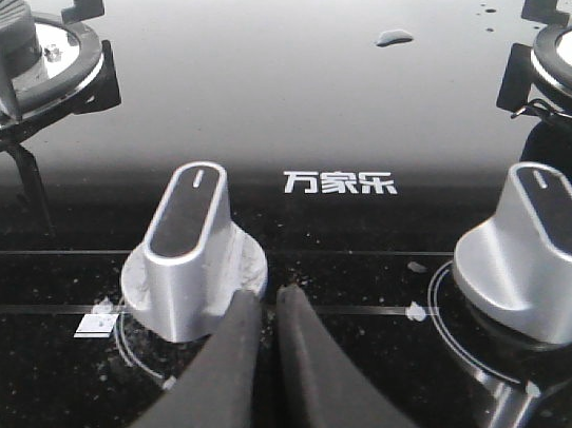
### I'd like the distance from the camera to the point at (495, 281). I need it in cm.
14.6

### Let me know the depth of the point at (277, 322). I need it in cm.
11.1

### Nearer to camera: the point at (43, 238), or the silver knob at (191, 253)?
silver knob at (191, 253)

### The point at (389, 354) or the point at (304, 356), which one's closer?
point at (304, 356)

### how far away is the point at (27, 324) from the camera in this shot
I need it in cm.
16.0

### What is the depth value of the point at (442, 308)? I need it in cm.
16.7

